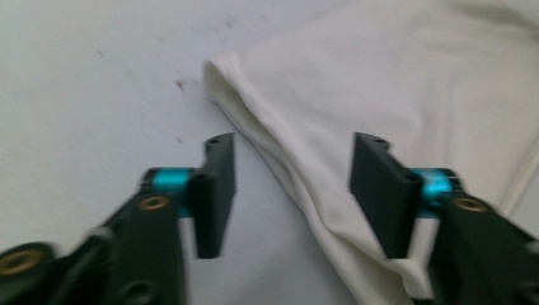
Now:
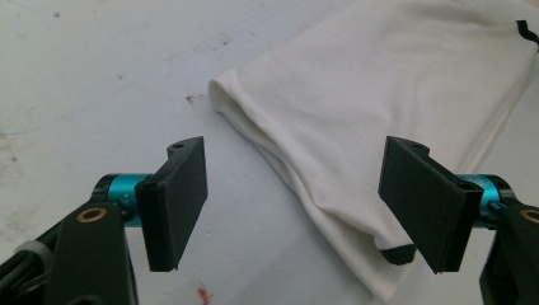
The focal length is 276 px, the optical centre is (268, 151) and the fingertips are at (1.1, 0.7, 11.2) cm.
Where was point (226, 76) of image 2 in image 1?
[226, 60]
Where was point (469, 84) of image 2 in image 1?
[512, 91]
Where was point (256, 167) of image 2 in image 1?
[253, 171]
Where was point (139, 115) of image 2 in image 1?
[116, 98]
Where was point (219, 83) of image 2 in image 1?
[216, 66]
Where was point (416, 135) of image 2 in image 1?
[451, 145]
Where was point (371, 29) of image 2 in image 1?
[399, 22]
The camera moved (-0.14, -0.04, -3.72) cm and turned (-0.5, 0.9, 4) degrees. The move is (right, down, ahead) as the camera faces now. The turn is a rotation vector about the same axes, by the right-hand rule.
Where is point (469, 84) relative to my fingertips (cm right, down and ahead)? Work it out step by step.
Same point in image 1: (512, 91)
Lens distortion: small
Without the rotation = (512, 91) rotated by (0.5, -0.9, -4) degrees = (500, 73)
Parallax in x = 500 - 469 = 31 px
Pixels from centre = 500 - 268 = 232 px
Depth = (focal length · move right - pixels from centre · move ahead) / parallax = (276 · (-0.14) - 232 · (-3.72)) / 31 = (-38.64 - (-863.04)) / 31 = 824.4 / 31 = 26.6 cm
Right of the camera ≈ 19.6 cm
Down from the camera ≈ -6.6 cm
Offset = (right, down, depth) - fingertips = (19.6, -6.6, 26.6) - (1.1, 0.7, 11.2) = (18.5, -7.3, 15.4) cm
Between the fingers? no
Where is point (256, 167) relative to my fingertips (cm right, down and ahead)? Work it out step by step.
Same point in image 1: (253, 171)
Lens distortion: small
Without the rotation = (253, 171) rotated by (0.5, -0.9, -4) degrees = (250, 170)
Parallax in x = 250 - 256 = -6 px, too small to triangulate
Depth ≈ 18.4 cm
Right of the camera = (x - centre x) · depth / focal length = (256 - 268) · 18.4 / 276 = -0.8 cm
Down from the camera = (y - centre y) · depth / focal length = (167 - 151) · 18.4 / 276 = 1.1 cm
Offset = (right, down, depth) - fingertips = (-0.8, 1.1, 18.4) - (1.1, 0.7, 11.2) = (-1.9, 0.4, 7.2) cm
Between the fingers? no
